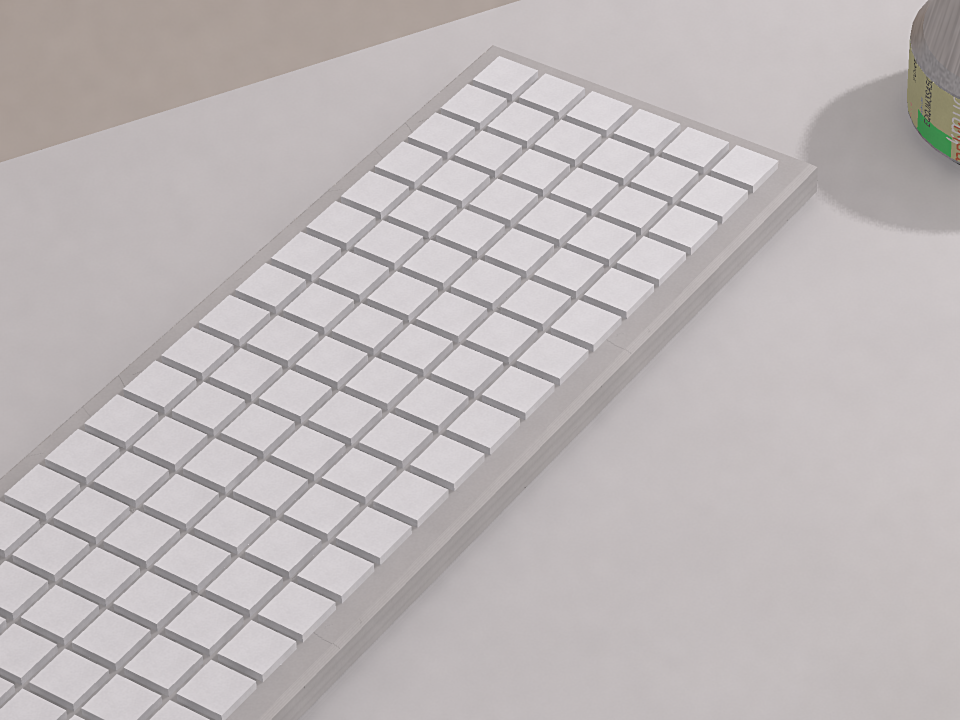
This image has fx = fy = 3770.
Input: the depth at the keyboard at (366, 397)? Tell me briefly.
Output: 1156 mm or so.
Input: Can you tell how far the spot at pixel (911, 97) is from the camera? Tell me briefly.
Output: 1269 mm.
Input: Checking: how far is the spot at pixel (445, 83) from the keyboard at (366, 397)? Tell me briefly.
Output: About 186 mm apart.
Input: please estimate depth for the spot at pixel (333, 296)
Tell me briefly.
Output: Somewhere near 1192 mm.
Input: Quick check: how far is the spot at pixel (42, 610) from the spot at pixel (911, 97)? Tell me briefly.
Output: ~364 mm
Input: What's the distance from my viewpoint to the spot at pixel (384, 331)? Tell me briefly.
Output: Estimated at 1178 mm.
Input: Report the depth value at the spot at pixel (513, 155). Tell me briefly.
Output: Depth: 1247 mm.
